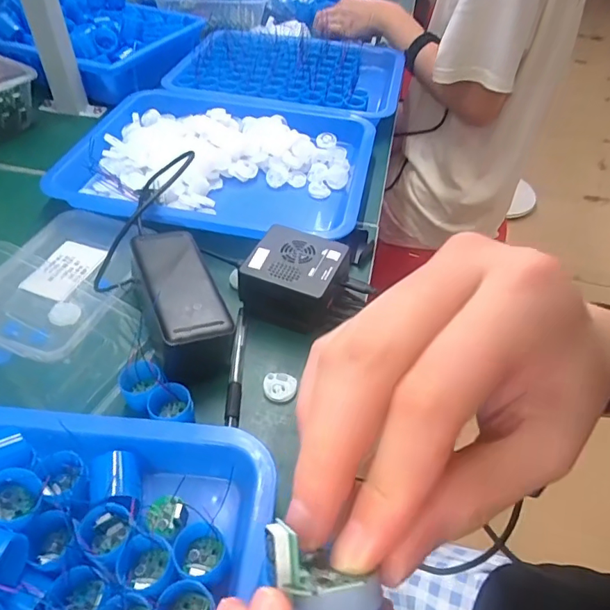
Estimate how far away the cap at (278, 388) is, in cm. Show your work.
Opposite edges: (262, 388), (297, 388)
True size ≈ 2.7 cm
Apparent size = 297 - 262 = 35 px
Focal length ≈ 480 px
Depth = focal length · true size / apparent size = 480 · 2.7 / 35 = 37.0 cm
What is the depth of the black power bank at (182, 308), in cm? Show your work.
Opposite edges: (159, 233), (208, 379)
True size ≈ 12.7 cm
Apparent size = √((208 - 159)² + (379 - 233)²) = 154 px
Depth = focal length · true size / apparent size = 480 · 12.7 / 154 = 39.6 cm
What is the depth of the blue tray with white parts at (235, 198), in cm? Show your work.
Opposite edges: (47, 173), (359, 217)
True size ≈ 37.0 cm
Apparent size = √((359 - 47)² + (217 - 173)²) = 315 px
Depth = focal length · true size / apparent size = 480 · 37.0 / 315 = 56.4 cm
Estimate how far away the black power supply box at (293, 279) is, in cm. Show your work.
Opposite edges: (242, 263), (338, 294)
True size ≈ 8.9 cm
Apparent size = √((338 - 242)² + (294 - 263)²) = 101 px
Depth = focal length · true size / apparent size = 480 · 8.9 / 101 = 42.3 cm
